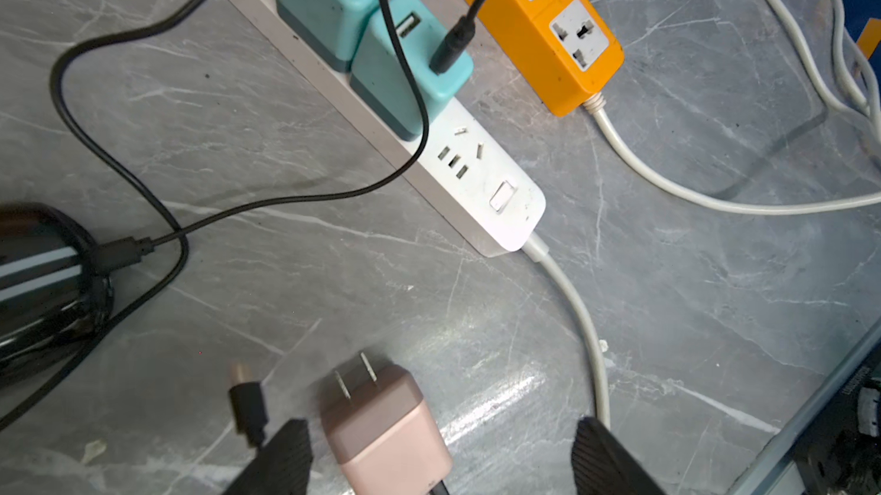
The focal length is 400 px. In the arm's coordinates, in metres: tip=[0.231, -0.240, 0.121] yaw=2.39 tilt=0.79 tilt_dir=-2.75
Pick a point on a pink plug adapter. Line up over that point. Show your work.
Pink plug adapter: pixel (381, 429)
Where the gripper would land: (365, 382)
Gap right in the picture ≈ 0.004 m
Gap up in the picture ≈ -0.015 m
Picture right, in the arm's axes = (cos(yaw), sin(yaw)) = (cos(2.39), sin(2.39)) = (-0.731, 0.683)
Picture up, in the arm's axes = (-sin(yaw), cos(yaw)) = (-0.683, -0.731)
Move = gap right * picture right + gap up * picture up = 0.004 * (-0.731, 0.683) + (-0.015) * (-0.683, -0.731) = (0.007, 0.014) m
Goal = tip + move = (0.231, -0.240) + (0.007, 0.014) = (0.238, -0.226) m
Length of the move = sqrt(0.007^2 + 0.014^2) = 0.016 m
Lined up already (within 0.02 m)? 0.016 < 0.02, so yes
